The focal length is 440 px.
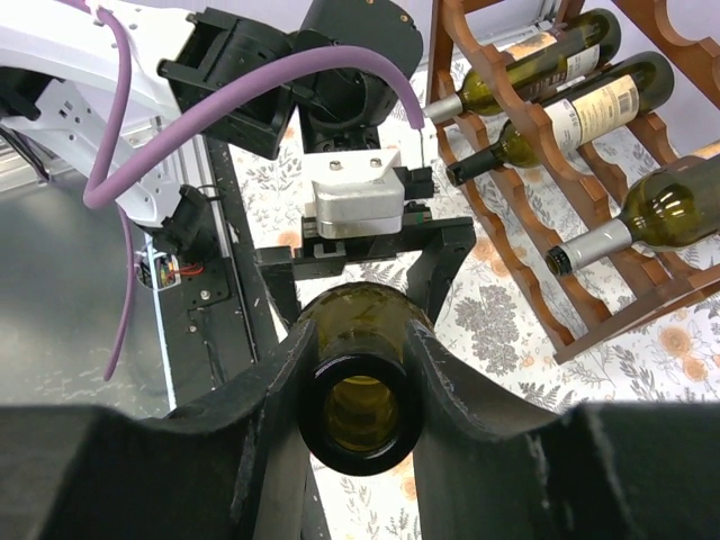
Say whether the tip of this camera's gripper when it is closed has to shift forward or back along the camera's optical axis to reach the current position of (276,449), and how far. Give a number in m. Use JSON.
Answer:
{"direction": "back", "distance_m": 0.067}

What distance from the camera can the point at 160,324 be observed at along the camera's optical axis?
66.7cm

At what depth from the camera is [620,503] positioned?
31 millimetres

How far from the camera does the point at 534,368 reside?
1.971 ft

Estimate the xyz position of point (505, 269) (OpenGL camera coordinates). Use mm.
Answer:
(212, 8, -660)

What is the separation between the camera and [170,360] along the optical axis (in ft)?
2.109

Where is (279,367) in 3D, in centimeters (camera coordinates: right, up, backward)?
(-1.9, -2.1, -10.0)

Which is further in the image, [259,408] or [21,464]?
[259,408]

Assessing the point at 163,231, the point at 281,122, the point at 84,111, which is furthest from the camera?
the point at 163,231

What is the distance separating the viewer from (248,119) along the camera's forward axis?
284 millimetres

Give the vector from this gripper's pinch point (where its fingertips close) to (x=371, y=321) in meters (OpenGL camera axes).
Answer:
(0.004, 0.003, -0.010)

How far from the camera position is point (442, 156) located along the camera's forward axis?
73.5cm

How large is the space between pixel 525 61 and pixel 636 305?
0.352 meters

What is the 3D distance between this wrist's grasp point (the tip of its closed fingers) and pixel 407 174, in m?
0.097

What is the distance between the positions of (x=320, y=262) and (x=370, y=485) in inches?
15.43

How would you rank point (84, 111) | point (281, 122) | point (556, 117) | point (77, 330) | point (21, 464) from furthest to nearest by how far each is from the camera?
point (77, 330) > point (556, 117) > point (84, 111) > point (281, 122) > point (21, 464)

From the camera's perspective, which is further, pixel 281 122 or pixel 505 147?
pixel 505 147

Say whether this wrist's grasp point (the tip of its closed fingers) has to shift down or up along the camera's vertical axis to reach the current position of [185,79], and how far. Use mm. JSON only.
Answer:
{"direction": "up", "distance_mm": 143}

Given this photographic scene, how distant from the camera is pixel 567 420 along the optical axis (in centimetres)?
3.9

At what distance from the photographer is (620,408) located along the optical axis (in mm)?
34

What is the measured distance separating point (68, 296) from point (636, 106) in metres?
0.859

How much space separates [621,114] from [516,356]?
13.20 inches

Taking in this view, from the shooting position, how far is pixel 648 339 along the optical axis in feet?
1.981

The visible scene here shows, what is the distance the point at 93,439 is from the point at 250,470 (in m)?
0.035

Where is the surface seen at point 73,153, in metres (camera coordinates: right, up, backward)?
(-0.293, 0.122, -0.439)

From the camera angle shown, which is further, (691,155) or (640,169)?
(640,169)

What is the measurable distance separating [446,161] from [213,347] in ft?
1.531
